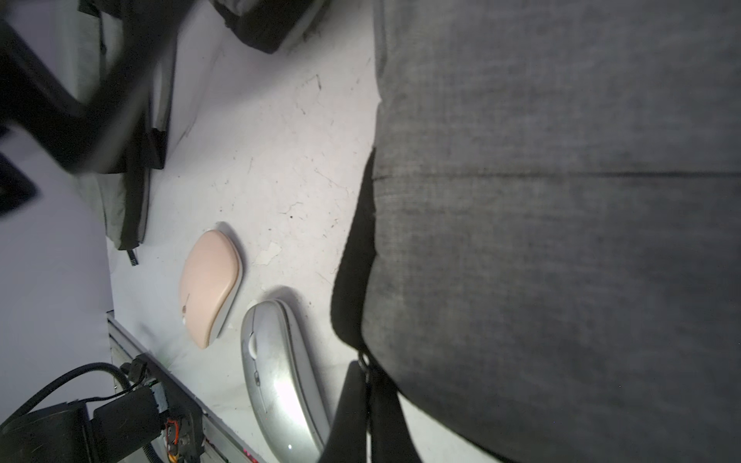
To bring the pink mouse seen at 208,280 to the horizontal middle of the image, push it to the right.
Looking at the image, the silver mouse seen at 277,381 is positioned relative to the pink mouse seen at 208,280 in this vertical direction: down.
